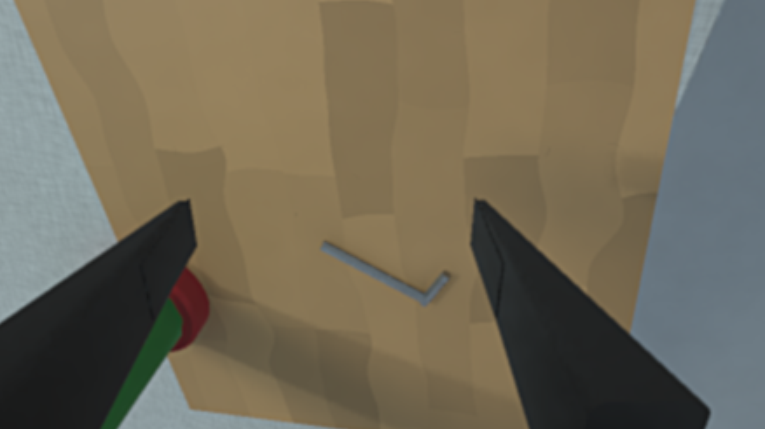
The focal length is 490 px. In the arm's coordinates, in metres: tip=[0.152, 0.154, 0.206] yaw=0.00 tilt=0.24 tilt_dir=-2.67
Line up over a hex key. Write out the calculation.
Hex key: pixel (388, 278)
Where the gripper would land: (395, 89)
Offset right in the picture ~ -0.001 m
Offset up in the picture ~ -0.125 m
Picture right, in the arm's axes = (cos(yaw), sin(yaw)) = (cos(0.00), sin(0.00)) = (1.000, 0.000)
Picture up, in the arm's axes = (-sin(yaw), cos(yaw)) = (0.000, 1.000)
Move = offset right * picture right + offset up * picture up = -0.001 * (1.000, 0.000) + (-0.125) * (0.000, 1.000) = (-0.001, -0.125) m
Goal = tip + move = (0.152, 0.154) + (-0.001, -0.125) = (0.151, 0.029) m
Length of the move = sqrt((-0.001)**2 + (-0.125)**2) = 0.125 m
Lined up already (within 0.02 m)? 0.125 >= 0.02, so no
